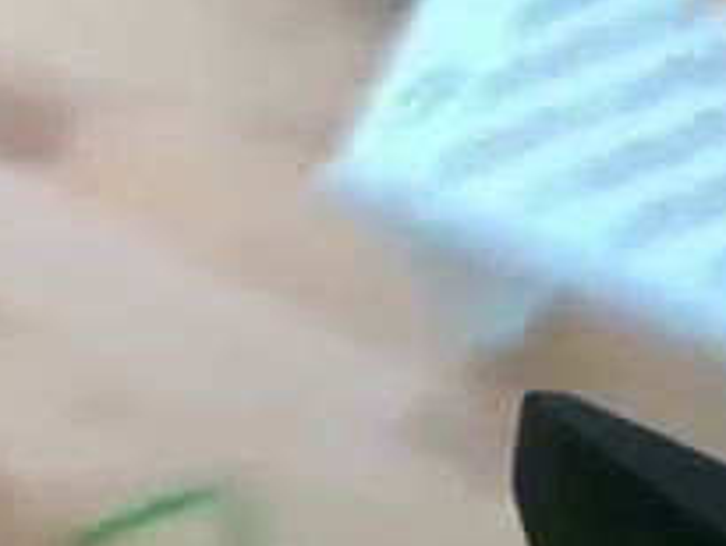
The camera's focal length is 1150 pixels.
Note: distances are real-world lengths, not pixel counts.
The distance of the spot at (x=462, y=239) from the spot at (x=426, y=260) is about 0.142 m.
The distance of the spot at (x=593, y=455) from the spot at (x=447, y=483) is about 0.239 m.
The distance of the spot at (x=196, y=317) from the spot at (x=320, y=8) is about 0.110 m.
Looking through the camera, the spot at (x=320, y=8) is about 0.383 m away.
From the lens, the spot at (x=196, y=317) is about 0.362 m away.
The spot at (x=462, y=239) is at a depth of 0.209 m.
